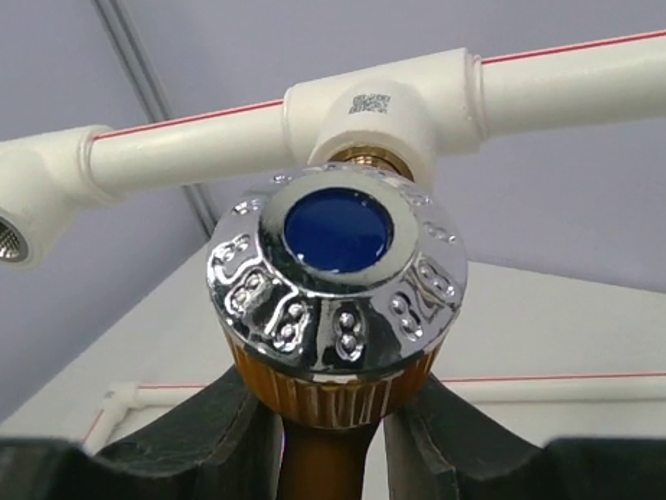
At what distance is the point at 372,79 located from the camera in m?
0.180

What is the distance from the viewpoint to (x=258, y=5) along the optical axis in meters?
0.674

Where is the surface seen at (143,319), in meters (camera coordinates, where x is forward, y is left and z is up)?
(0.822, 0.276, -0.101)

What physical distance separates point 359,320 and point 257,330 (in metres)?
0.015

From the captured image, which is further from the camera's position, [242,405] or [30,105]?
[30,105]

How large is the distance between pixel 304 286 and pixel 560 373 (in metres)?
0.534

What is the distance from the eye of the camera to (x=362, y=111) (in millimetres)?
164

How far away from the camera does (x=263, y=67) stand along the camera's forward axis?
733 mm

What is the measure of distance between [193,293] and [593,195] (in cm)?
55.4

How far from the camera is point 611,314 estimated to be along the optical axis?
594 mm

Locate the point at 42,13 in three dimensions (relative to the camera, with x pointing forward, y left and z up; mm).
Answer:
(754, 377, 306)

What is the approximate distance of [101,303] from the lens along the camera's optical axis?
0.881 meters

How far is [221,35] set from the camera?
737 millimetres

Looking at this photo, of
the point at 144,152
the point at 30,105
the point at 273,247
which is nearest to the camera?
the point at 273,247

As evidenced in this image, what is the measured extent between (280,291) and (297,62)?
2.147 ft

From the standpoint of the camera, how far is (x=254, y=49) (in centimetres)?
72.1

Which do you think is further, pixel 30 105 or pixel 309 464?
pixel 30 105

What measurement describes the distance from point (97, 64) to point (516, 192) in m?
0.607

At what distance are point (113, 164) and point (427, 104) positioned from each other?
12.0cm

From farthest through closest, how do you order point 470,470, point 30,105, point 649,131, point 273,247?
point 30,105 → point 649,131 → point 273,247 → point 470,470

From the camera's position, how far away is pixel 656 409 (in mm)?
489

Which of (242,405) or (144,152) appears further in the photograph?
(144,152)

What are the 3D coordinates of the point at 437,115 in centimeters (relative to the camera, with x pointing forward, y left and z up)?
(17.3, -3.2, 4.0)
